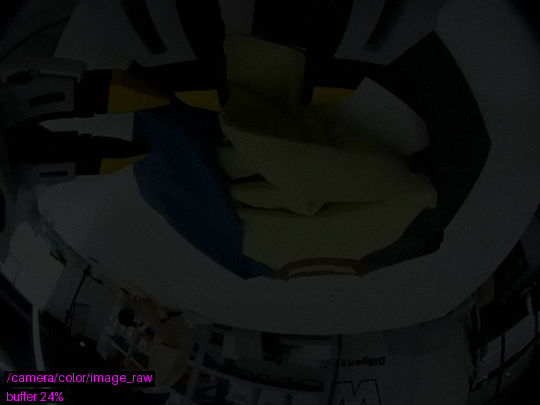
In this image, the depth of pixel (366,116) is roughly 117mm.
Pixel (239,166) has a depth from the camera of 153mm.
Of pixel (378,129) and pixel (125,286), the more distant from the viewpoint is pixel (125,286).
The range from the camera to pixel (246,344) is 1440mm.
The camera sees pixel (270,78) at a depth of 110mm.
